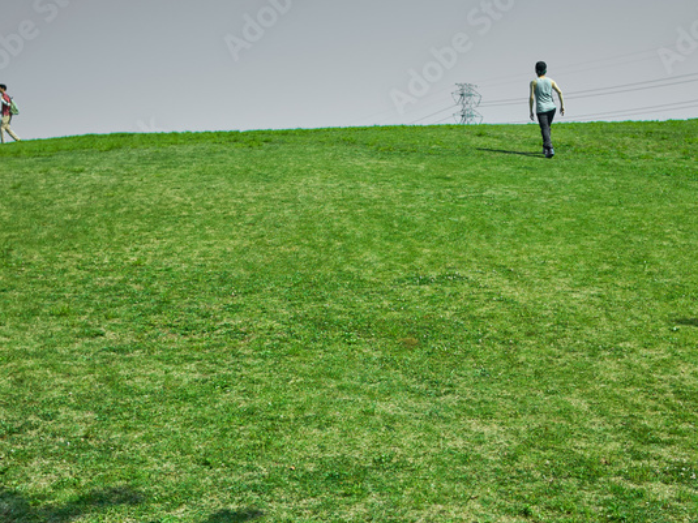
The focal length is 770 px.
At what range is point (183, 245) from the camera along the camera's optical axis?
15.6 meters

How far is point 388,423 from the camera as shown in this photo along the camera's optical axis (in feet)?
29.8

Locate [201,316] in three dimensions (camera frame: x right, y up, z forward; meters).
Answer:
(-2.34, -0.87, 12.31)

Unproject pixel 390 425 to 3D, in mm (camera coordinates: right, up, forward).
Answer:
(496, -1924, 9014)

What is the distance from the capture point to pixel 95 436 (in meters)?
8.97

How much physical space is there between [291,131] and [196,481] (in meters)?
24.3

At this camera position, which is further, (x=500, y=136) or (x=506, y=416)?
(x=500, y=136)

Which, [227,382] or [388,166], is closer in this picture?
[227,382]

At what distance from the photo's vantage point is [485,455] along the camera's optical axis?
8.33 m

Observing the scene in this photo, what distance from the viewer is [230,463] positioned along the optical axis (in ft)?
27.3

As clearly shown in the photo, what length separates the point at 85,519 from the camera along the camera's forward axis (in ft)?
24.2

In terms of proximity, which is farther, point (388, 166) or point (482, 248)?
point (388, 166)

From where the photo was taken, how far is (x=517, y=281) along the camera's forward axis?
13.3m

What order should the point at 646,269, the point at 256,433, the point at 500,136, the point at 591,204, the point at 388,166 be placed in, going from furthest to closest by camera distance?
the point at 500,136 → the point at 388,166 → the point at 591,204 → the point at 646,269 → the point at 256,433

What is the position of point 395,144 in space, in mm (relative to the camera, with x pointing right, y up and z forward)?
(1635, 4057, 26318)

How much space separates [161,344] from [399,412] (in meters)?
4.00

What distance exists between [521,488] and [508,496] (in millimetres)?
209

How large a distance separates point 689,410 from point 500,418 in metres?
2.29

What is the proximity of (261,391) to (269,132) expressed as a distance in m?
22.3

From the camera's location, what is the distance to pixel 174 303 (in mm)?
12847

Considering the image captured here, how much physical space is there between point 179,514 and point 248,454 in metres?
1.22

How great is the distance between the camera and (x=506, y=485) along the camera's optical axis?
777 centimetres

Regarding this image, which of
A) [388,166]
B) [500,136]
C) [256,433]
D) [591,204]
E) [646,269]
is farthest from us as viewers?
[500,136]
